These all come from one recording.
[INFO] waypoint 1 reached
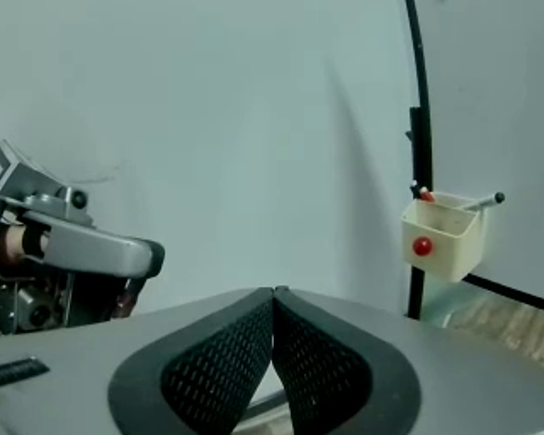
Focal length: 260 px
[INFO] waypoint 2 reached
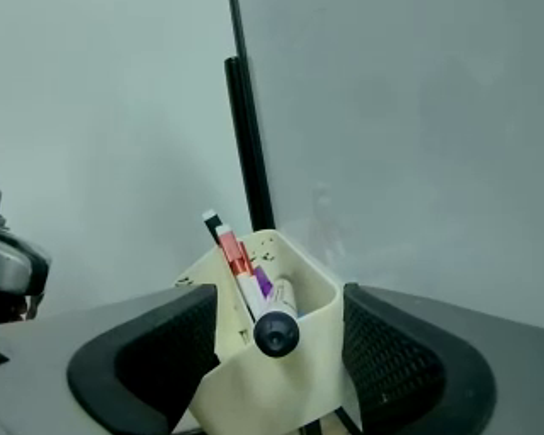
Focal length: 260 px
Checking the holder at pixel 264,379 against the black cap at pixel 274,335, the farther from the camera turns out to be the holder.
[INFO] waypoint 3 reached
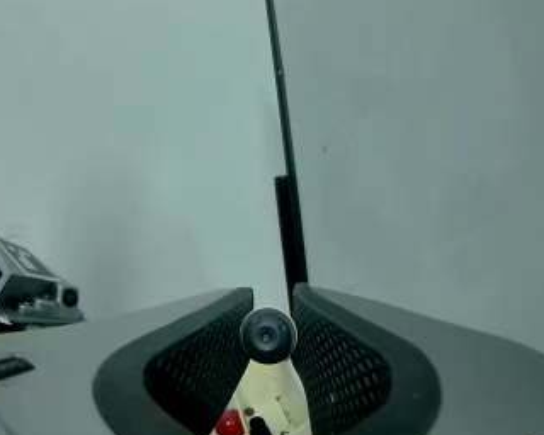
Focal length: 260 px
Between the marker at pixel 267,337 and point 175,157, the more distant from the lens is point 175,157.
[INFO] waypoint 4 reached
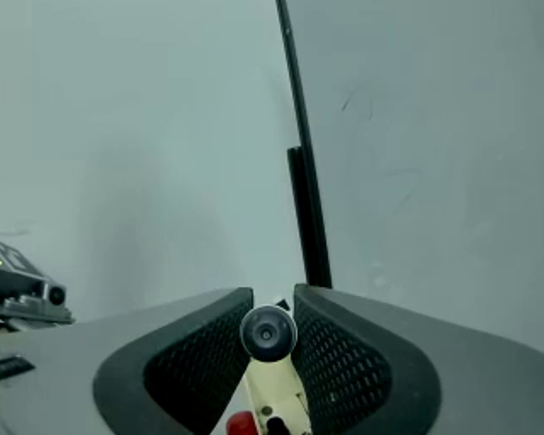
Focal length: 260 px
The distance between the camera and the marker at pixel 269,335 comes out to 10 cm.
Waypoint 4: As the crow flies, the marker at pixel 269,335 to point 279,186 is 63 cm.
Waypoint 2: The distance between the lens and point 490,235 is 6 cm.
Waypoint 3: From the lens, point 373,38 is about 12 cm away.
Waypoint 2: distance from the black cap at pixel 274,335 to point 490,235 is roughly 8 cm
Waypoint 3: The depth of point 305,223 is 27 cm.
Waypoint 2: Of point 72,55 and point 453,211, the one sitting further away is point 72,55.
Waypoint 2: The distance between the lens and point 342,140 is 11 cm.
